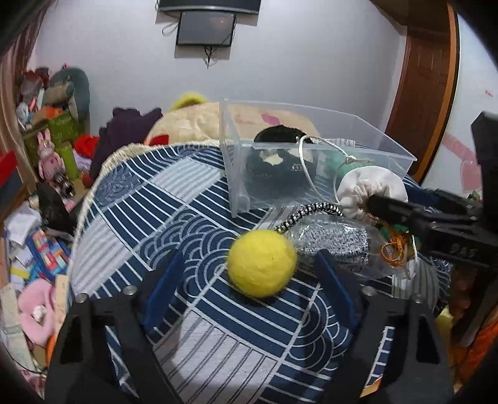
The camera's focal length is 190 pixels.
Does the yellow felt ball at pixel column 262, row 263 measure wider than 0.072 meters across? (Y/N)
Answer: N
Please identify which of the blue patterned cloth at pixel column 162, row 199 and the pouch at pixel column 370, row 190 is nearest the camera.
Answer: The pouch
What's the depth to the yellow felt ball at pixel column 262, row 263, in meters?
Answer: About 0.111 meters
